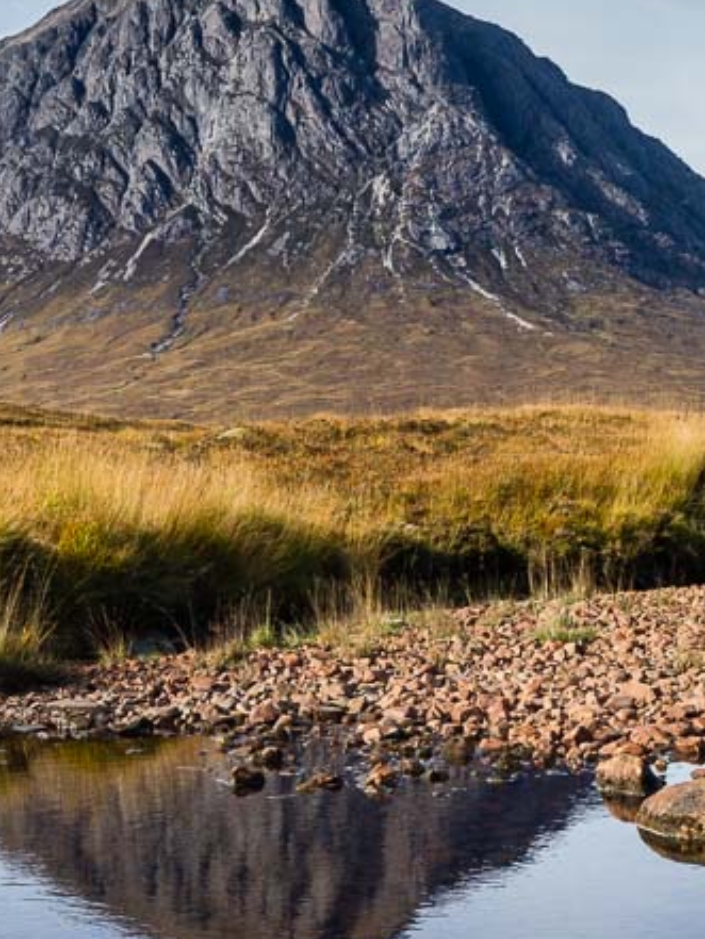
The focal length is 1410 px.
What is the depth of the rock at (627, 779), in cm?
835.9
